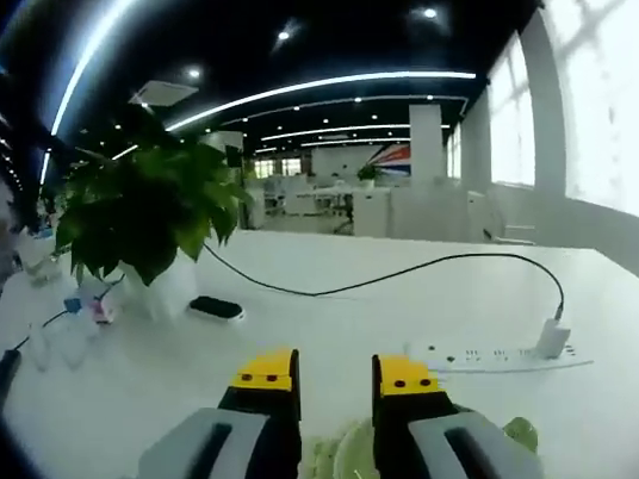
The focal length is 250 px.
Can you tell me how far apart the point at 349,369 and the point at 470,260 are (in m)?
0.506

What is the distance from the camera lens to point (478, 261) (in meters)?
0.594

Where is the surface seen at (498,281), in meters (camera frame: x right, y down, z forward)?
(0.399, 0.099, 0.458)

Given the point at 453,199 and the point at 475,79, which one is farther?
the point at 475,79

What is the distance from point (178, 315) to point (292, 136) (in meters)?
5.369

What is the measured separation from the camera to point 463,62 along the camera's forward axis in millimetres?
2651

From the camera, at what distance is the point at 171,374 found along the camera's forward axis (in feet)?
0.869

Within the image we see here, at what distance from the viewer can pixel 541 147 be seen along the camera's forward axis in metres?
1.490

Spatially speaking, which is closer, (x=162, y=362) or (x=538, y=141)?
(x=162, y=362)

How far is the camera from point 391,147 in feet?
15.929

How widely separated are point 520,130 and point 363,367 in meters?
3.098

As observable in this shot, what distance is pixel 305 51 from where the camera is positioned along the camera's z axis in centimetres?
286.6

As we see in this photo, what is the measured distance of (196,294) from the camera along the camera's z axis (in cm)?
47.6

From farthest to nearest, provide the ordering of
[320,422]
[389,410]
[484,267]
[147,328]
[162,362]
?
[484,267] > [147,328] > [162,362] > [320,422] > [389,410]

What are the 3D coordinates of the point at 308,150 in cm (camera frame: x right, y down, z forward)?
(-26.9, -189.7, 518.6)

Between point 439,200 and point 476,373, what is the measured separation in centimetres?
128.1

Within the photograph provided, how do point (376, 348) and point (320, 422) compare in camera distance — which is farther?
point (376, 348)

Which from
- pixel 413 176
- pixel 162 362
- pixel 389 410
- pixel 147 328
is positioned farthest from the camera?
pixel 413 176

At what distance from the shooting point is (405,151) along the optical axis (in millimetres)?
4802

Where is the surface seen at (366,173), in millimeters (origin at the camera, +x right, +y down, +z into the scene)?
(711, -1016, 3732)

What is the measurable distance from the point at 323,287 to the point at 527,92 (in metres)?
2.883

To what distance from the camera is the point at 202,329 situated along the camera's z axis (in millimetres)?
379

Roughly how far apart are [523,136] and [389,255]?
8.574ft
